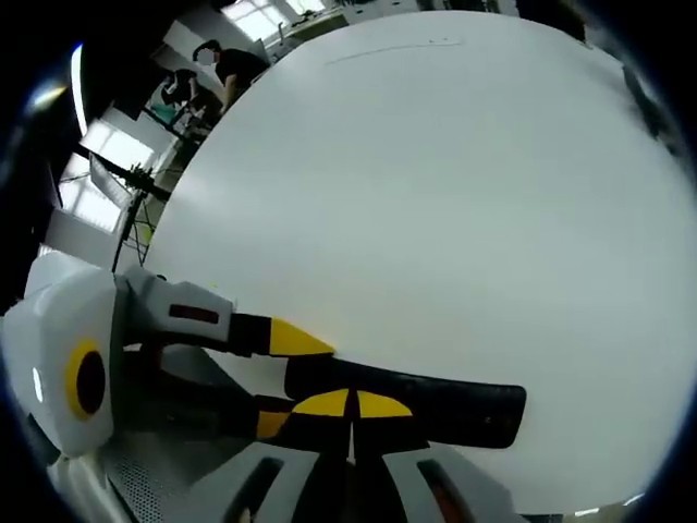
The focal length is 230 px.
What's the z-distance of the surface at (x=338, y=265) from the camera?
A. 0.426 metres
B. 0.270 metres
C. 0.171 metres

C

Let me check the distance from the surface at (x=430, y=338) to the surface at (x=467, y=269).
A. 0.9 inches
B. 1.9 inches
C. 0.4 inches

B

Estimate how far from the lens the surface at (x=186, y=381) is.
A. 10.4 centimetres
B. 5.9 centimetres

A

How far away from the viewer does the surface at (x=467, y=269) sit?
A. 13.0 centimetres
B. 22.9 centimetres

A

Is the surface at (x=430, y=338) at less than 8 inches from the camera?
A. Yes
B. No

A

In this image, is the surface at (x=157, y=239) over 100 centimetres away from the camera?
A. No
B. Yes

A

